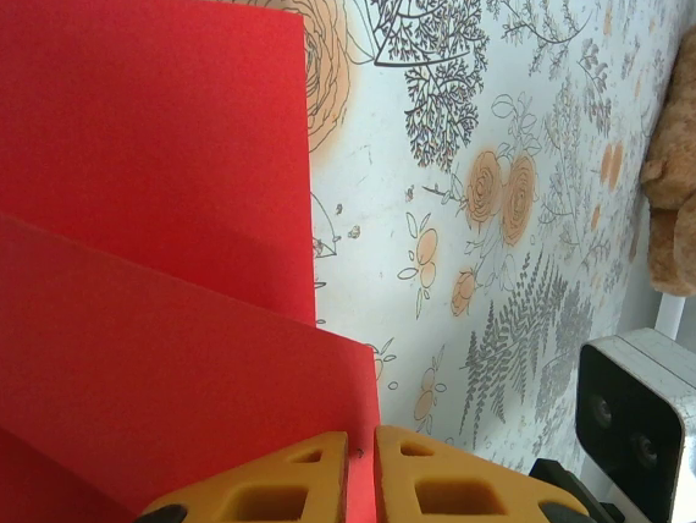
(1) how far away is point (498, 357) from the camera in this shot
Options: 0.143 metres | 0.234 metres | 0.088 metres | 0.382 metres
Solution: 0.234 metres
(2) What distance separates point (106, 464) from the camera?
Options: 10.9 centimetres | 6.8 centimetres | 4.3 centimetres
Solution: 6.8 centimetres
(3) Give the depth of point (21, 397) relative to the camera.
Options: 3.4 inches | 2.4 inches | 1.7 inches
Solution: 2.4 inches
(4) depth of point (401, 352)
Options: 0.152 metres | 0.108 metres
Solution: 0.152 metres
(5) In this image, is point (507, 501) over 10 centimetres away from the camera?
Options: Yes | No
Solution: No
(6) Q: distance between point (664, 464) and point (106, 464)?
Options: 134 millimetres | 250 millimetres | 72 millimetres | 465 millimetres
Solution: 134 millimetres
